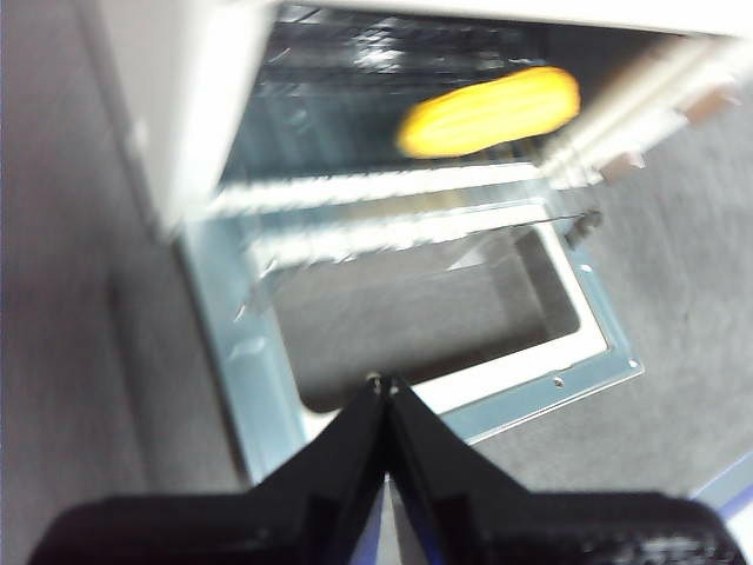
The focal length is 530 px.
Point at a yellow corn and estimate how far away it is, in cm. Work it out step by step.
Position in the image: (534, 100)
Endpoints: (478, 84), (495, 144)
Span in pixels = sqrt((495 - 478)^2 + (144 - 84)^2) = 62 px
Physical span ≈ 3.4 cm
Depth = focal length * physical span / span in pixels = 530 * 3.4 / 62 = 29.1 cm
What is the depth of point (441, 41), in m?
0.412
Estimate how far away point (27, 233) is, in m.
0.287
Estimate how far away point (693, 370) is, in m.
0.474
